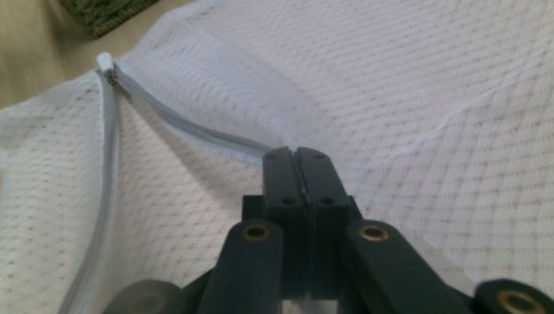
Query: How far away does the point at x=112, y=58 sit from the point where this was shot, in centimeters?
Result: About 26.2 cm
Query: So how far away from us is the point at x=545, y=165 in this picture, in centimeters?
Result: About 13.2 cm
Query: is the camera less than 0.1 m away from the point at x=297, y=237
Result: Yes
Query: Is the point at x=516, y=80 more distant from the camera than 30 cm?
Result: No
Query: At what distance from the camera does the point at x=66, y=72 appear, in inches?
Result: About 10.6 in
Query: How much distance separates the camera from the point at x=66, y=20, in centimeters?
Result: About 32.4 cm
